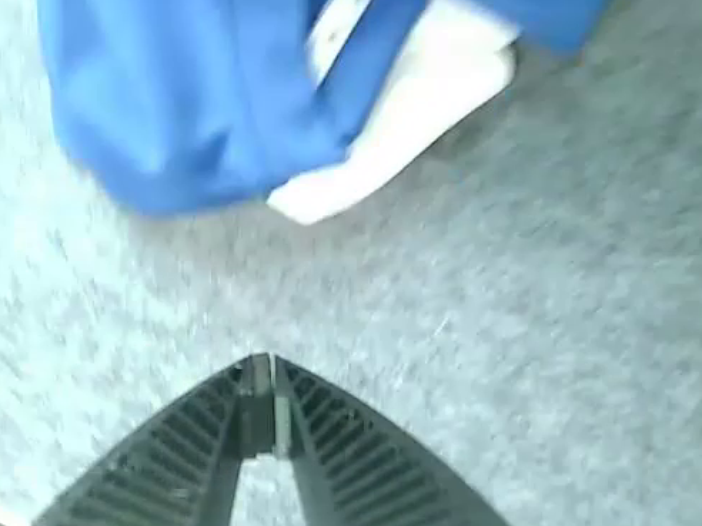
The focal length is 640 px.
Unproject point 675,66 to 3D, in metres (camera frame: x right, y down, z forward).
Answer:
(0.095, -0.058, 0.197)

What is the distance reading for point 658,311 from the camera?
8.43 inches

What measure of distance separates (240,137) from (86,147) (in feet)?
0.152

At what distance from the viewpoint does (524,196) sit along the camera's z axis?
208 millimetres

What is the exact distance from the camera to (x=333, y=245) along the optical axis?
214 millimetres

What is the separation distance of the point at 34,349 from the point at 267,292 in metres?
0.089

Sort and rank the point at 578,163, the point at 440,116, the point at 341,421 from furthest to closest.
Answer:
the point at 578,163
the point at 440,116
the point at 341,421

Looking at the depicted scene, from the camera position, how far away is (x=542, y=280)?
0.214 m

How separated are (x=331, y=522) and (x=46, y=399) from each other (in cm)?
18.0

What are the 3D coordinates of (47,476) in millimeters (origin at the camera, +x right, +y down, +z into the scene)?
(-115, 81, 238)

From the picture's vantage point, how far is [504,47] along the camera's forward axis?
0.606 feet

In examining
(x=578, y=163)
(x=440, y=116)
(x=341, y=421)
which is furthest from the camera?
(x=578, y=163)

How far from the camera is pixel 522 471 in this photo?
0.751ft

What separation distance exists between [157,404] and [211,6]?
0.465 ft

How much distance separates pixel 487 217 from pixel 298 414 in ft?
0.385

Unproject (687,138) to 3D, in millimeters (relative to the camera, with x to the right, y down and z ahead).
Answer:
(101, -37, 202)

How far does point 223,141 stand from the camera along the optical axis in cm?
16.4

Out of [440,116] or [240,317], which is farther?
[240,317]

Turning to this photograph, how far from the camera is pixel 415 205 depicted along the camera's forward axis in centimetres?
21.0

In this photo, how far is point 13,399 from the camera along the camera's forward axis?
23.1cm

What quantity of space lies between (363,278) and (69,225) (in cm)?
10.3

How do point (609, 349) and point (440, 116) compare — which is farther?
point (609, 349)

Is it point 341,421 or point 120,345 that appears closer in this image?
point 341,421
